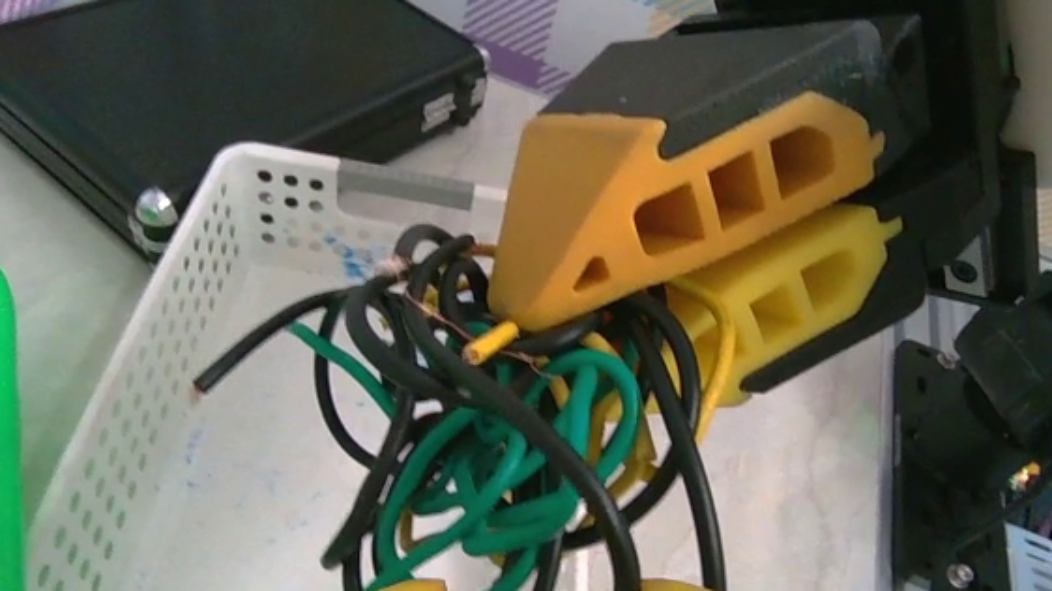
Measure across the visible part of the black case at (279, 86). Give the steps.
Physical size ≈ 30.9 cm
Endpoints: (29, 153), (463, 37)
Size in pixels = √((463 - 29)² + (153 - 37)²) = 449 px
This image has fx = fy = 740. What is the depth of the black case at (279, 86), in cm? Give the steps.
Depth = focal length × physical size / size in pixels = 740 × 30.9 / 449 = 50.9 cm
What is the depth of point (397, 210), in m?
0.444
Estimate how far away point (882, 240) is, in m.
0.127
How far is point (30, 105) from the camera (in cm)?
43.2
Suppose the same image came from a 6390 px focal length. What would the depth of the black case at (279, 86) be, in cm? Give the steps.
Depth = focal length × physical size / size in pixels = 6390 × 30.9 / 449 = 439.8 cm
